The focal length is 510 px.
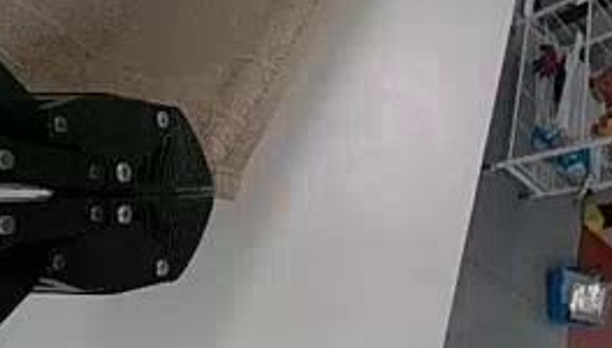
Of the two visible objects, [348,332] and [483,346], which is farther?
[483,346]

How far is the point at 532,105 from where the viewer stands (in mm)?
1945

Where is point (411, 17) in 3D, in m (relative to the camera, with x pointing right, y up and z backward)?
(0.103, 0.152, -0.484)

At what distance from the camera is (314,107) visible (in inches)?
15.67

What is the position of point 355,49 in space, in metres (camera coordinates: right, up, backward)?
(0.044, 0.106, -0.434)

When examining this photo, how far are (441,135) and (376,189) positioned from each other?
0.343 ft

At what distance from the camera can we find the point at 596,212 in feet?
6.85

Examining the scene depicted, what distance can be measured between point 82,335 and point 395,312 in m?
0.23

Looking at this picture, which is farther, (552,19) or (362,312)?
(552,19)

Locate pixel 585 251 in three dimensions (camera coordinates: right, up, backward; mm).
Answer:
(1267, -352, -2115)

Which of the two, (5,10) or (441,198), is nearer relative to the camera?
(5,10)

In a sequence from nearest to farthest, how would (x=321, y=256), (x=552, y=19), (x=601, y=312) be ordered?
1. (x=321, y=256)
2. (x=601, y=312)
3. (x=552, y=19)

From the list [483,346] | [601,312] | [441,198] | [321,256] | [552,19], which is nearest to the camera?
[321,256]

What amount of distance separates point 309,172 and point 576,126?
1.98 m

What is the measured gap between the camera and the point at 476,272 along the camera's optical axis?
5.436ft

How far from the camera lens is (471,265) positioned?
1.65 metres

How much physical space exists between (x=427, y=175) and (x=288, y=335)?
0.20m

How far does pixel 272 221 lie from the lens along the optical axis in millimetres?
359

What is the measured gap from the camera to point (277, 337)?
0.34 metres

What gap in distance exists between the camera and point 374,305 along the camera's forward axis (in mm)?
394

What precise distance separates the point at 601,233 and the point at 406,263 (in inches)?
85.81

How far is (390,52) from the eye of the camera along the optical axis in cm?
45.9

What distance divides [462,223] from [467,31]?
0.703 feet
